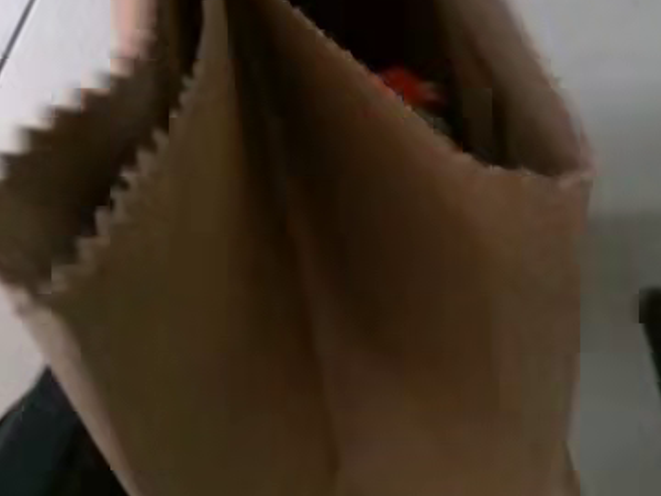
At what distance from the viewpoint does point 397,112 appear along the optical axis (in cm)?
6.0

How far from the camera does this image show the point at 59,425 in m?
0.065

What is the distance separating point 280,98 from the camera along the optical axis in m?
0.071

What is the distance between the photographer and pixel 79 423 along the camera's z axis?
6.5 cm

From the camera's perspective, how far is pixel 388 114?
2.40 inches

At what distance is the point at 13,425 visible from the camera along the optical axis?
2.61 inches

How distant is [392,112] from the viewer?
0.061 m
